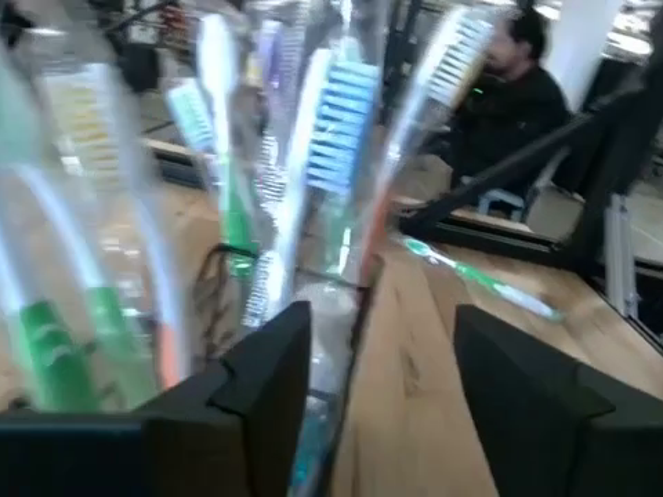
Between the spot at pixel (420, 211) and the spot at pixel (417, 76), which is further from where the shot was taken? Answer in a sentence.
Between the spot at pixel (417, 76) and the spot at pixel (420, 211), the more distant from the lens is the spot at pixel (420, 211).
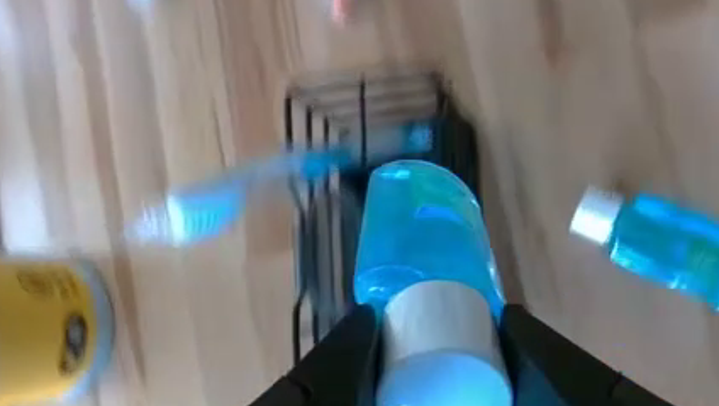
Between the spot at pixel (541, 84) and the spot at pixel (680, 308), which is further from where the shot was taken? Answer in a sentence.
Between the spot at pixel (680, 308) and the spot at pixel (541, 84), the more distant from the lens is the spot at pixel (541, 84).
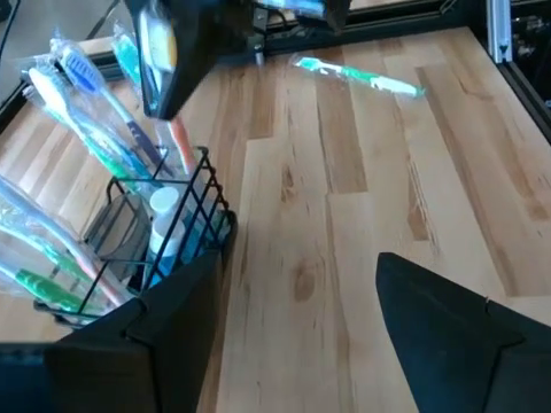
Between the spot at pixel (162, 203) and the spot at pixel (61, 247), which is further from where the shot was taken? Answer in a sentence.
Between the spot at pixel (61, 247) and the spot at pixel (162, 203), the more distant from the lens is the spot at pixel (162, 203).
